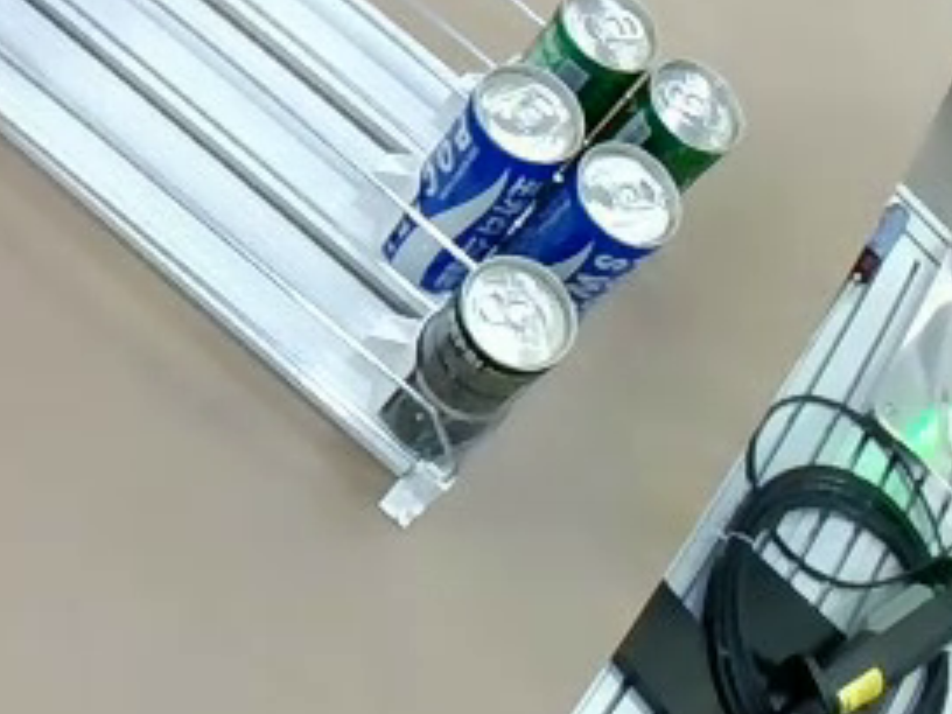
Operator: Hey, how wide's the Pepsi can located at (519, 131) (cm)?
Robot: 4.7 centimetres
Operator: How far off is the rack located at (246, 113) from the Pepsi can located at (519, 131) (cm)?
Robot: 18.0 centimetres
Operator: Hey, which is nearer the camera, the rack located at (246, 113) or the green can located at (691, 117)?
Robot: The green can
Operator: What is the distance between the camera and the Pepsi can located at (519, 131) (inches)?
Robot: 20.8 inches
